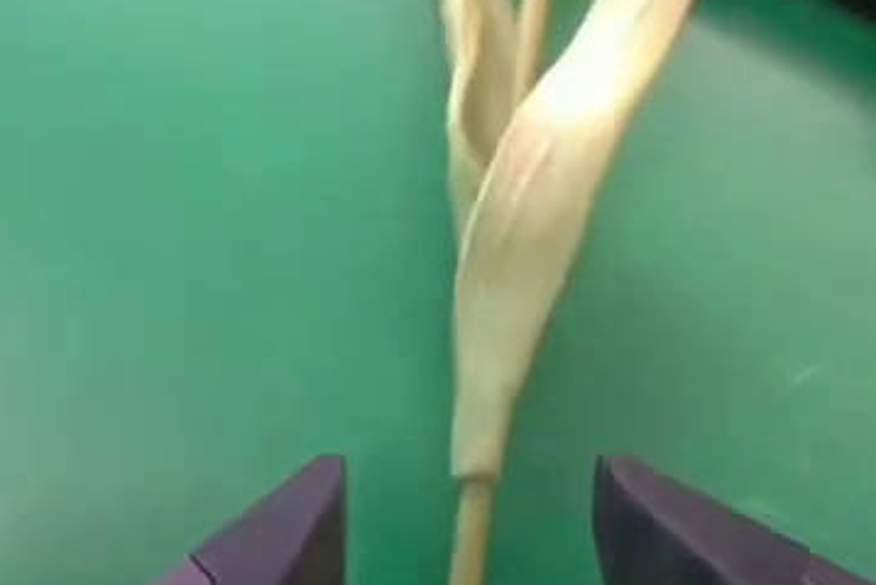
What's the left-right, up-down, front-back correction to get the jaws on the thin yellow-green stem at (471, 547) (mm)? Roughly is fine. Tell me briefly.
That's 2 mm left, 17 mm down and 12 mm forward.
